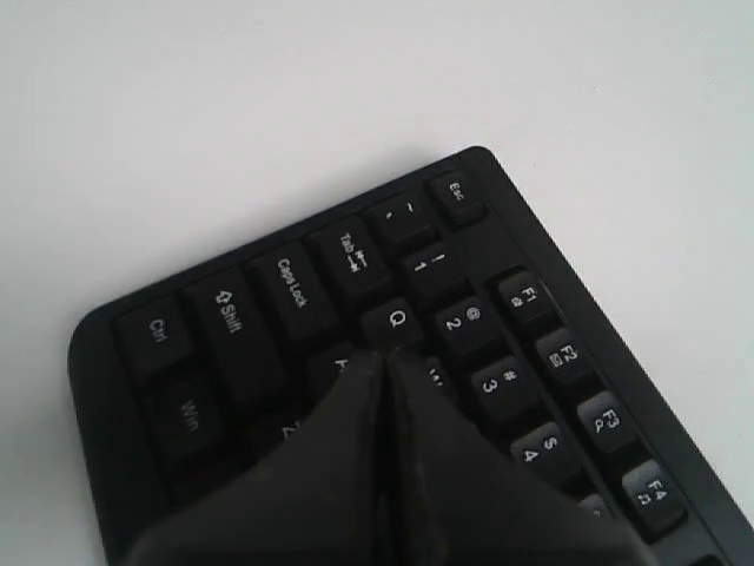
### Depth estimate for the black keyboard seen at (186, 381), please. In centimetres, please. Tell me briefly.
15.4 cm, roughly.

